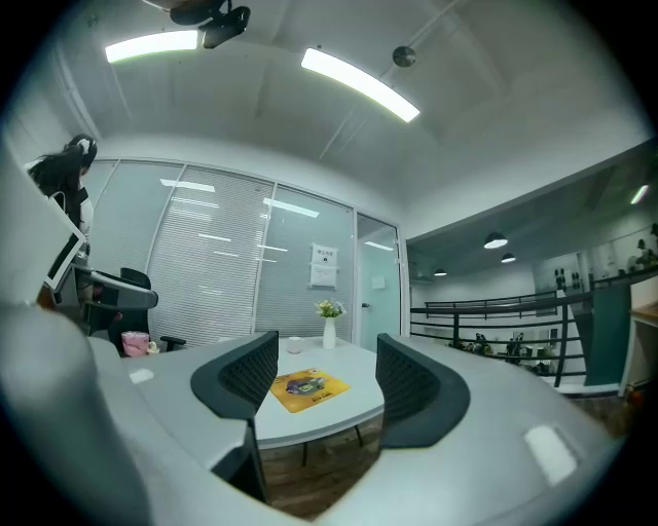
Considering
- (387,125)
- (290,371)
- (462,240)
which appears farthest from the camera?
(462,240)

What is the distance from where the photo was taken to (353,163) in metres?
2.234

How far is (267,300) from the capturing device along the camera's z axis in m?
1.376

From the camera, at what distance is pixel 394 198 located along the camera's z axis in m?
2.522

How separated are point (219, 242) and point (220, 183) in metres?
0.663

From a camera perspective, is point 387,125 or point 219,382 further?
point 387,125

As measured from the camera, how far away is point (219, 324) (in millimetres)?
1138

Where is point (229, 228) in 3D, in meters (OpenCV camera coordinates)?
(-0.934, -0.304, 1.324)

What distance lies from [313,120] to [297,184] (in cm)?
101.9

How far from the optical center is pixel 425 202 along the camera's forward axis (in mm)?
2136

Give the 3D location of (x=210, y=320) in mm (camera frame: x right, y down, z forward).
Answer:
(-1016, 516, 1109)

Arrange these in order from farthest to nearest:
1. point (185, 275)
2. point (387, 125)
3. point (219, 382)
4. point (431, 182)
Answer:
point (431, 182) → point (387, 125) → point (185, 275) → point (219, 382)

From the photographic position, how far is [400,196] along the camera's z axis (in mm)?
2630

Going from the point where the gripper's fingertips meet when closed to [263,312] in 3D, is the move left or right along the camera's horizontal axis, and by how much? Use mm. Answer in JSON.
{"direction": "left", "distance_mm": 584}

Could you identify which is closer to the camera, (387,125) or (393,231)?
(387,125)

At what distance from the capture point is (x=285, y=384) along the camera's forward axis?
0.513 meters

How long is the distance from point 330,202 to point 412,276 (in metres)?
3.719

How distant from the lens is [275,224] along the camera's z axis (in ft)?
5.037

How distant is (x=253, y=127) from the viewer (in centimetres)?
157.6

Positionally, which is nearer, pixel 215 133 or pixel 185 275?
pixel 185 275

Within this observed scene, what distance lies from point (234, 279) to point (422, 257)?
546.8 centimetres

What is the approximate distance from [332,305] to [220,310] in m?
0.984

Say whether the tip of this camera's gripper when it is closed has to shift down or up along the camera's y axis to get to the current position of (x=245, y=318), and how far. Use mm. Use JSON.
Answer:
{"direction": "down", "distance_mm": 470}

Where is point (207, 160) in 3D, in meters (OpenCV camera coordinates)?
(-1.330, -1.100, 1.282)

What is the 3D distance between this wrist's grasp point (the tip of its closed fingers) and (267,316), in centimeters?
143.4

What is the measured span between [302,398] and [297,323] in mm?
1050

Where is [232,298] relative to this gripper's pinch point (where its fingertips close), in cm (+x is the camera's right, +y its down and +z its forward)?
(-83.5, 28.4, 112.8)
